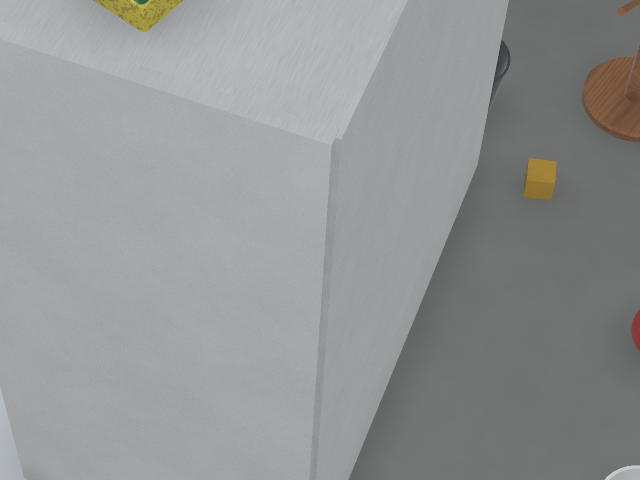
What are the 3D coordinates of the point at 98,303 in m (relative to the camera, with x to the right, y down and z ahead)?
(-0.161, 0.046, 1.161)

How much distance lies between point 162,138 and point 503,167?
0.791 metres

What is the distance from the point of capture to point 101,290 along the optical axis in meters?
1.144

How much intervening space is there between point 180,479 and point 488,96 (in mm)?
509

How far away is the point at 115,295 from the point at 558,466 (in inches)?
21.45

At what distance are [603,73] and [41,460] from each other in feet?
2.486

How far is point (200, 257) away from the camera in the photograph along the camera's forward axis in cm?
106.0

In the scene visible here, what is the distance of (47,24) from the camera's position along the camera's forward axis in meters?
0.957

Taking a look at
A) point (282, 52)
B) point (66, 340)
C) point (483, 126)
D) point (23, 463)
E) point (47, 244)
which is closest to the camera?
point (282, 52)

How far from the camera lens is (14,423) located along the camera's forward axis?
138.7 cm

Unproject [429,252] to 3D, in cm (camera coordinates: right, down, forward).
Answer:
(10.5, 1.2, 153.1)

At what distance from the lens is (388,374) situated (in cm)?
152.7

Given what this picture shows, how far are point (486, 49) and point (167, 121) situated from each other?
0.563 meters

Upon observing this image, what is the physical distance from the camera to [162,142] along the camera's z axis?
971 mm

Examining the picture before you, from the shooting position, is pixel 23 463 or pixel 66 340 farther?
pixel 23 463

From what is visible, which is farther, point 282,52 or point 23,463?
point 23,463

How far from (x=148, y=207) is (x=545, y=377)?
2.091 ft

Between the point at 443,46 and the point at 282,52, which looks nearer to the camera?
the point at 282,52

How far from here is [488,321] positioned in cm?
159.2

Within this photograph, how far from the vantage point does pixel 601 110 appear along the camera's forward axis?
173.5 cm

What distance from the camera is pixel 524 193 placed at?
1.677 metres

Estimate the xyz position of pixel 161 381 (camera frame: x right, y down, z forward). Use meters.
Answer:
(-0.121, 0.108, 1.222)

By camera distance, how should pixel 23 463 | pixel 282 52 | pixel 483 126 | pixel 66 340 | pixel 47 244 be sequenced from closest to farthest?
pixel 282 52 < pixel 47 244 < pixel 66 340 < pixel 23 463 < pixel 483 126
